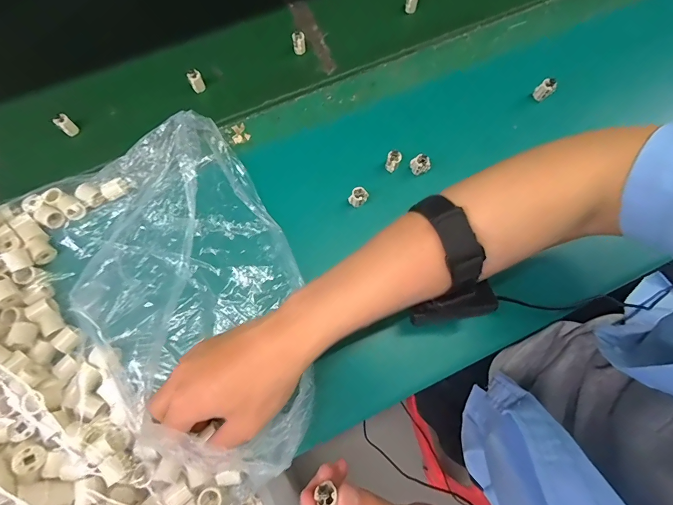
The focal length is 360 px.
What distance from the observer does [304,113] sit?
0.424 metres

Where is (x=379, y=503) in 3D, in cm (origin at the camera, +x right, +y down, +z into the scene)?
(2.7, 15.9, 22.6)

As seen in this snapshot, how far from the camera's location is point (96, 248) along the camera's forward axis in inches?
14.17

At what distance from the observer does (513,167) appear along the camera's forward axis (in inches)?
10.00

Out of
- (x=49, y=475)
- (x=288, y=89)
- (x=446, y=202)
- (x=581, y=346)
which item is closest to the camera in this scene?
(x=446, y=202)

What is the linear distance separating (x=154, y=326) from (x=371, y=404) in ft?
0.734

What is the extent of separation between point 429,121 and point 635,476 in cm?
39.8

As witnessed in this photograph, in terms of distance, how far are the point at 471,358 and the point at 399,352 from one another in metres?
0.073

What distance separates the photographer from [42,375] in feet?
1.001

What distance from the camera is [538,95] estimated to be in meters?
0.423

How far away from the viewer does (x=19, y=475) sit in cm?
26.7

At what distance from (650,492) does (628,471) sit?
0.027m

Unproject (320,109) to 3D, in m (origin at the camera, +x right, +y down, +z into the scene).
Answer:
(-0.019, -0.170, 0.425)

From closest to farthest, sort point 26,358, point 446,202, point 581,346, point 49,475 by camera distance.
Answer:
point 446,202 → point 49,475 → point 26,358 → point 581,346

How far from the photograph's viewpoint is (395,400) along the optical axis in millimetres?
353

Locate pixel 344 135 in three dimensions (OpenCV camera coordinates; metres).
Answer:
(0.010, -0.140, 0.425)

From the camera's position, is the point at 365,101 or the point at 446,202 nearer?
the point at 446,202

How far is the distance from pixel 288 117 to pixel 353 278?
246 mm

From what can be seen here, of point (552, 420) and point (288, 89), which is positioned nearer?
point (552, 420)

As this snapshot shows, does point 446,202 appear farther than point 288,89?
No

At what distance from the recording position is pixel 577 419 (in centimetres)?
32.1

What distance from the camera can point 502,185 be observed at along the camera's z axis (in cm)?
24.5

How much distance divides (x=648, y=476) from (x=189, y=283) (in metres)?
0.377
